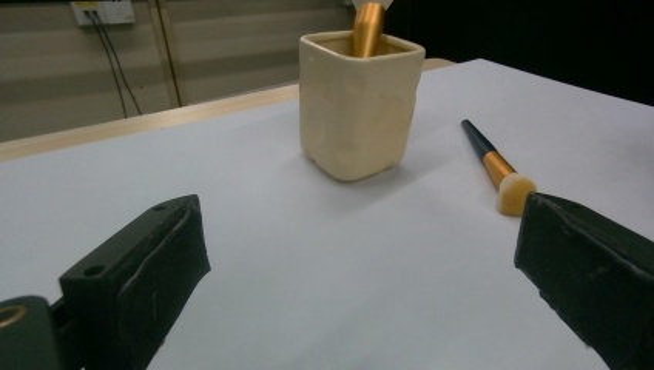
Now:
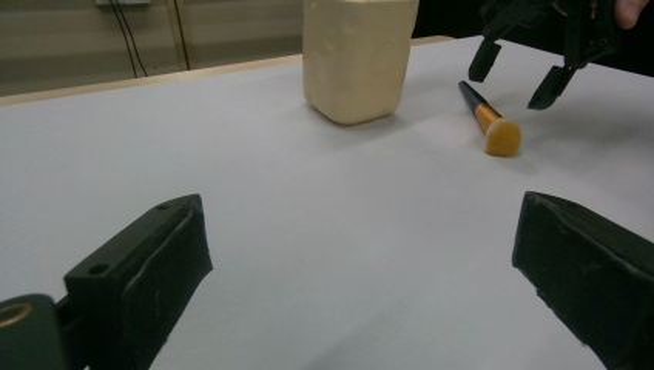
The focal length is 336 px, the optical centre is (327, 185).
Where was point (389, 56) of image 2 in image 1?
[394, 111]
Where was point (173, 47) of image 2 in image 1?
[160, 65]
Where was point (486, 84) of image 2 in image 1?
[490, 120]
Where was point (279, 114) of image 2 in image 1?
[275, 169]
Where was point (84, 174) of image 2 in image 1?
[56, 262]
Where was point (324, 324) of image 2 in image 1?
out of view
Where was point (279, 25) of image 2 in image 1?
[269, 40]
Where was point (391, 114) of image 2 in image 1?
[395, 166]
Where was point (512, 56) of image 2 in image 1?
[517, 85]
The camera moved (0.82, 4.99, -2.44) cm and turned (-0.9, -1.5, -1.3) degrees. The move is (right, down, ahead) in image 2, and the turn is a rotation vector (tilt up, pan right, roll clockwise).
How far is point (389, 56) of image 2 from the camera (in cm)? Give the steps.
In image 1: (394, 111)
Lens distortion: small
Corrected for the turn = (394, 111) rotated by (0.9, 1.5, 1.3) degrees = (405, 107)
Disparity in y = 107 - 56 = 51 px
Pixels from centre = 107 - 185 = -78 px
Depth = (focal length · move down - pixels from centre · move ahead) / disparity = (336 · 4.99 - (-78) · (-2.44)) / 51 = (1676.64 - 190.32) / 51 = 1486.32 / 51 = 29.1 cm
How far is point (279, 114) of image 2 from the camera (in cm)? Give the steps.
In image 1: (275, 169)
Lens distortion: small
Corrected for the turn = (275, 169) rotated by (0.9, 1.5, 1.3) degrees = (284, 163)
Disparity in y = 163 - 114 = 49 px
Pixels from centre = 163 - 185 = -22 px
Depth = (focal length · move down - pixels from centre · move ahead) / disparity = (336 · 4.99 - (-22) · (-2.44)) / 49 = (1676.64 - 53.68) / 49 = 1622.96 / 49 = 33.1 cm
